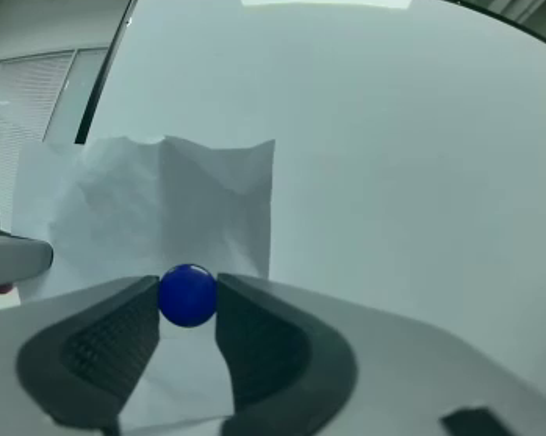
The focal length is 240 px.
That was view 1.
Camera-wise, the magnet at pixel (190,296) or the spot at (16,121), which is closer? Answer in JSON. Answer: {"value": "magnet at pixel (190,296)"}
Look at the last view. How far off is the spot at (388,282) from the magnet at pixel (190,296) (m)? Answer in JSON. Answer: {"value_m": 0.225}
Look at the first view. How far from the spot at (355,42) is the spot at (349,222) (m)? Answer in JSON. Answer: {"value_m": 0.245}
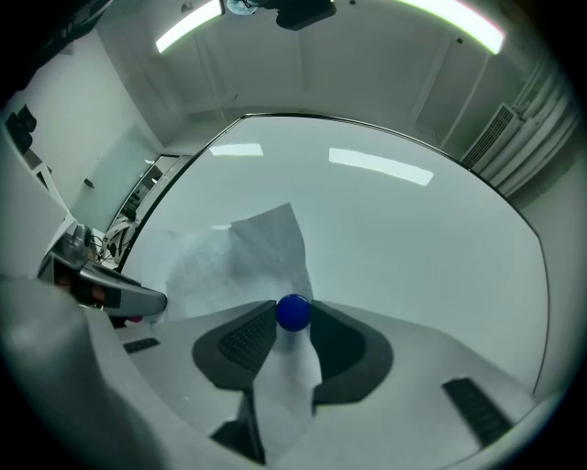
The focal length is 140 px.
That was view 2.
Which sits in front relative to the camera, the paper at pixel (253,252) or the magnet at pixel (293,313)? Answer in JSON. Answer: {"value": "magnet"}
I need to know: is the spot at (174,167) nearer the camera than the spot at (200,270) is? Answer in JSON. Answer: {"value": false}
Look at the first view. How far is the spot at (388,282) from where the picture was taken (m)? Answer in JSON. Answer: {"value_m": 0.264}
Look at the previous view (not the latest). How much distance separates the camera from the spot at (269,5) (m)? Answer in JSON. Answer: {"value_m": 0.283}
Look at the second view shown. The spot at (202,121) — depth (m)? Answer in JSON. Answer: {"value_m": 2.183}
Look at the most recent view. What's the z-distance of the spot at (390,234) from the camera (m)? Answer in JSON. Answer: {"value_m": 0.136}
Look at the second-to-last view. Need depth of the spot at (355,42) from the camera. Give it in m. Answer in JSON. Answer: {"value_m": 0.287}
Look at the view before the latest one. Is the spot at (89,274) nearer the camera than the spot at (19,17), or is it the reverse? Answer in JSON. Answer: {"value": "spot at (89,274)"}
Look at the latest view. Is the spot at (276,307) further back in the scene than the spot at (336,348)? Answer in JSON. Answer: {"value": true}
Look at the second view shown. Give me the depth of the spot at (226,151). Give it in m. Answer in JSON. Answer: {"value_m": 0.241}
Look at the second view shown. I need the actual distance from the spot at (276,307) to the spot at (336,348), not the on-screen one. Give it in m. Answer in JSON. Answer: {"value_m": 0.055}
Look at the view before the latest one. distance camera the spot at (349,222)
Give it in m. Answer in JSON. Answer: {"value_m": 0.264}
